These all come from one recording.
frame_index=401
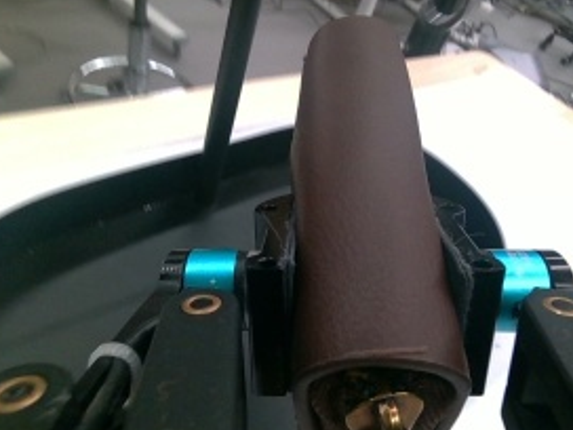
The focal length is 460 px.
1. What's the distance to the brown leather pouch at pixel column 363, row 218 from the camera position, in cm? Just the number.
8.9
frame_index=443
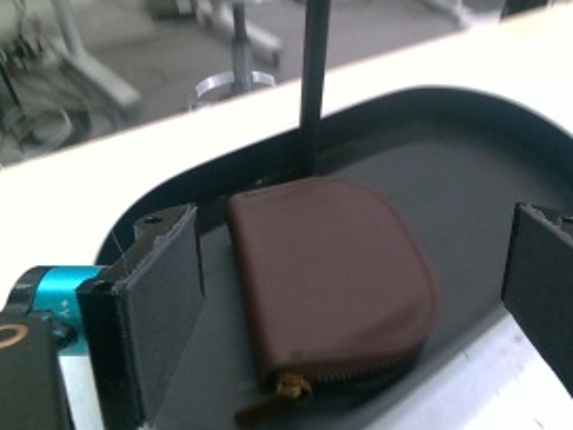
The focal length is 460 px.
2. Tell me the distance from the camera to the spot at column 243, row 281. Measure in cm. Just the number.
20.6
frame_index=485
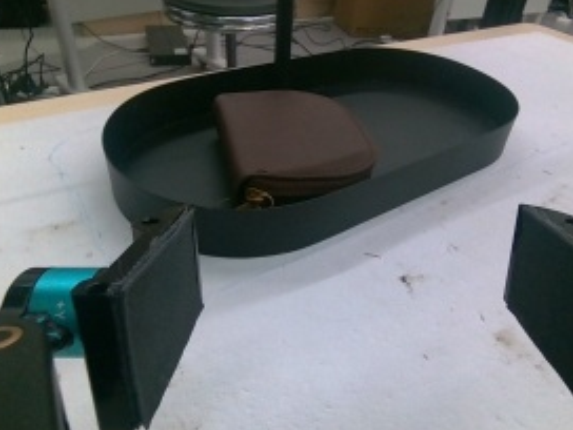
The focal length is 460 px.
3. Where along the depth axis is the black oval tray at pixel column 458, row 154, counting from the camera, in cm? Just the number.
27.6
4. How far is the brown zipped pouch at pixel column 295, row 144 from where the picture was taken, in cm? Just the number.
25.5
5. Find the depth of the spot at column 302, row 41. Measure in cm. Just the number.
243.3
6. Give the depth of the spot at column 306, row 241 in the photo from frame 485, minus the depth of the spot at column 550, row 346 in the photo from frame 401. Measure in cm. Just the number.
17.0
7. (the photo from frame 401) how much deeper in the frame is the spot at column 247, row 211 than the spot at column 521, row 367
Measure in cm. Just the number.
19.2
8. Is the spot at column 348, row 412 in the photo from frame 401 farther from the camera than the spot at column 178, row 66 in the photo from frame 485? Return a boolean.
false
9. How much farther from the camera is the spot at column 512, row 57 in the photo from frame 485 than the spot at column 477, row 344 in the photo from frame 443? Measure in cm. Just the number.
28.4
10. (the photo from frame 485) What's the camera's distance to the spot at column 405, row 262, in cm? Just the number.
23.0
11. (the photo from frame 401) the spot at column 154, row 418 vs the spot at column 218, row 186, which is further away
spot at column 218, row 186
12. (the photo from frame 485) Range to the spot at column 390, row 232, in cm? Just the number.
24.8
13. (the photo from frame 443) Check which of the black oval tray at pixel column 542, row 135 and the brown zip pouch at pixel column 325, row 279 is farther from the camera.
black oval tray
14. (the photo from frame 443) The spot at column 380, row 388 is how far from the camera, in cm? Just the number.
19.0
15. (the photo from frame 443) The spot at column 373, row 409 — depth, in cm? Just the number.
17.1
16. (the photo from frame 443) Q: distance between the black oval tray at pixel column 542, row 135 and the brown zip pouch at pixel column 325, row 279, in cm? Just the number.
19.7
